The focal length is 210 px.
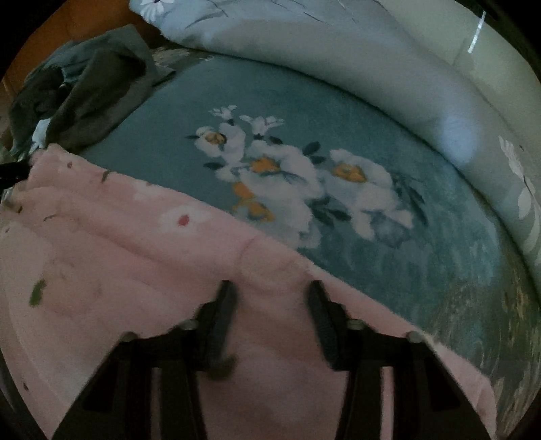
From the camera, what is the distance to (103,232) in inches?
5.25

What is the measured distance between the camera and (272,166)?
0.549 ft

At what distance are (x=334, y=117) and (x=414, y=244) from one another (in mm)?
155

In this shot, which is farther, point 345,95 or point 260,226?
point 345,95

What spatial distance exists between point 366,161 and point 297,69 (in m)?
0.20

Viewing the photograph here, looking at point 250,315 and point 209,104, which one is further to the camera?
point 209,104

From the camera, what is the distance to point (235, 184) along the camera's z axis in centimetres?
16.1

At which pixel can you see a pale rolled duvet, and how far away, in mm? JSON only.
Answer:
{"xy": [389, 74], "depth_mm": 168}

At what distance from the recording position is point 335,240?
0.14m

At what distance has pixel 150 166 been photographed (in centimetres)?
17.6

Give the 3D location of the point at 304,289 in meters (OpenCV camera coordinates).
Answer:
(0.021, 0.034, 0.120)

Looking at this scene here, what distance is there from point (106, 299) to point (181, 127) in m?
0.19

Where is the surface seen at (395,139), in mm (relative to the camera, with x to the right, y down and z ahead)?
(143, -104, 186)

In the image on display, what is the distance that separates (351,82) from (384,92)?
0.05m

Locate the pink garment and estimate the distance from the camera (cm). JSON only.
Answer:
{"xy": [135, 243], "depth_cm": 13.0}

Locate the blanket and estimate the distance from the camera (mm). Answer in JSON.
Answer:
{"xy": [439, 237], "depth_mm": 138}

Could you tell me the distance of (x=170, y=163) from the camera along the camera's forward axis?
0.575 feet

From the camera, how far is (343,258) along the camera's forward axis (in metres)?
0.13

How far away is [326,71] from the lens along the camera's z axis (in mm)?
216

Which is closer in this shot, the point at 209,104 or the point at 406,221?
the point at 406,221
